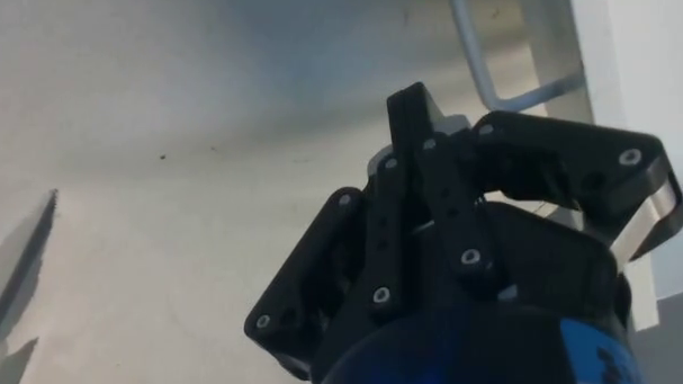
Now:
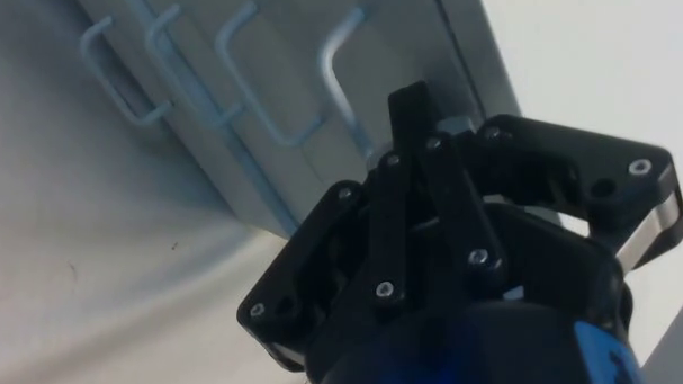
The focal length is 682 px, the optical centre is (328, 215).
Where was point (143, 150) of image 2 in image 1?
out of view
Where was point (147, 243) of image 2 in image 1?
[474, 4]
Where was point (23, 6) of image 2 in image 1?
out of view
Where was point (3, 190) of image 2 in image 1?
out of view
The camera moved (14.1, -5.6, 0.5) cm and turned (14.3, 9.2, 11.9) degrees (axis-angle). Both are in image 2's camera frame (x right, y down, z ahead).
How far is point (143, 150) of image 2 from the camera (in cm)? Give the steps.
Match in image 1: out of view, so can't triangulate
Depth by eye ≈ 50.7 cm
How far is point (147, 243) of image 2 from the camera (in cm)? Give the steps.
Match in image 1: (474, 4)
Lens distortion: small
Without the rotation = (474, 4) rotated by (-14.3, -9.2, -11.9) degrees = (332, 169)
Disparity in x = 332 − 147 = 185 px
Pixels from centre = 332 − 328 = 4 px
Depth = (focal length × move right − pixels from centre × move ahead) / disparity = (682 × 14.1 − 4 × 0.5) / 185 = (9616.2 − 2) / 185 = 9614.2 / 185 = 52.0 cm
